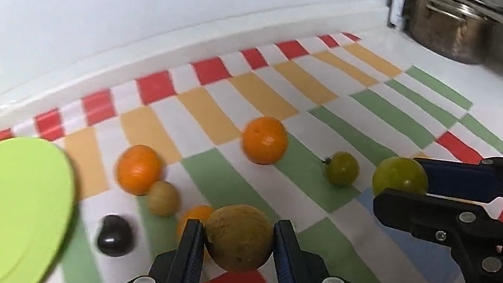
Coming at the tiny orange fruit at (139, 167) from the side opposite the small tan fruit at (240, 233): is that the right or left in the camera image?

left

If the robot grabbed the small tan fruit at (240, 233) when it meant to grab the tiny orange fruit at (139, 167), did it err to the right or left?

right

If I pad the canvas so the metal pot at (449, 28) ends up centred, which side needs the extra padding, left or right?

right

